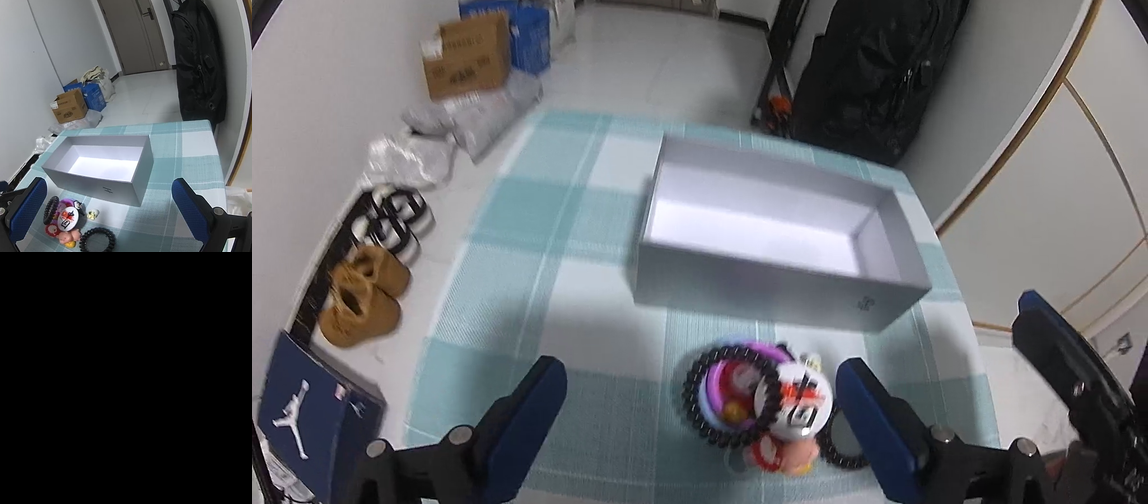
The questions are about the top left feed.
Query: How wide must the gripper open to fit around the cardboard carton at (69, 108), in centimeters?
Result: Around 29.4 centimeters, I'd say.
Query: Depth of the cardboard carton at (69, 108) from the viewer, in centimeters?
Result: 121.0 centimeters, roughly.
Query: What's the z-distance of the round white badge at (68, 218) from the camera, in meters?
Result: I'd estimate 0.187 meters.
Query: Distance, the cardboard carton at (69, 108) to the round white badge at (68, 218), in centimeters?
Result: 111.4 centimeters or so.
